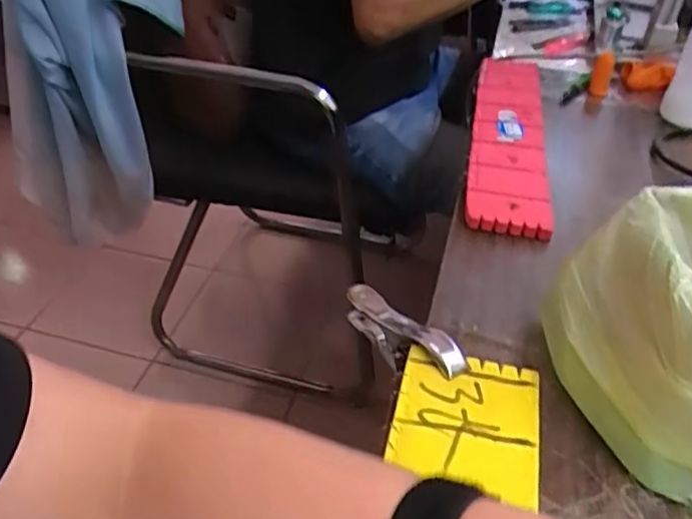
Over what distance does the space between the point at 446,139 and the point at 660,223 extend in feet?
1.78

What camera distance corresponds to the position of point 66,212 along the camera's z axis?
1.07 meters

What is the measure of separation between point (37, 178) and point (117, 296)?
65.2cm

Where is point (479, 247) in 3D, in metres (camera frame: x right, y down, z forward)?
(0.107, -0.009, 0.523)

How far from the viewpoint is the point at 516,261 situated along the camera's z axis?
1.647 ft

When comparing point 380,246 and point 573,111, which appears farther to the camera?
point 380,246

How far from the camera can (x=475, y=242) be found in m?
0.53

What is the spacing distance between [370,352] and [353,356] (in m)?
0.05

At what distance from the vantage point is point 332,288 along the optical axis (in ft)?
5.21

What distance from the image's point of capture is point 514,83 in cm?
75.4

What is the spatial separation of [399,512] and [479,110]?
1.768 ft

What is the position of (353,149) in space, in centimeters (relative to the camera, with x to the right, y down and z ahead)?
(1.0, -16.4, 95.4)

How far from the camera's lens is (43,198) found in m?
1.07

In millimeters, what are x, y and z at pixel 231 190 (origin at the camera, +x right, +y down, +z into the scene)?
(-184, -110, 1012)

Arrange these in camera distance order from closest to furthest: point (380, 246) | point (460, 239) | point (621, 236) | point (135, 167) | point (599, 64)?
point (621, 236) < point (460, 239) < point (599, 64) < point (135, 167) < point (380, 246)

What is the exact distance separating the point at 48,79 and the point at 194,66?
0.21 m

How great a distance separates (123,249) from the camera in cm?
154.3

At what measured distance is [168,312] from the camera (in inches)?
60.58

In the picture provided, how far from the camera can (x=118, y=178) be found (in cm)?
100.3

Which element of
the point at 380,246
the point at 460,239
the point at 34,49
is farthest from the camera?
the point at 380,246

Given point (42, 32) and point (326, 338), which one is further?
point (326, 338)

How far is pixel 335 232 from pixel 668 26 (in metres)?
0.97

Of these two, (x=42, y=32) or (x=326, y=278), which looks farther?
(x=326, y=278)
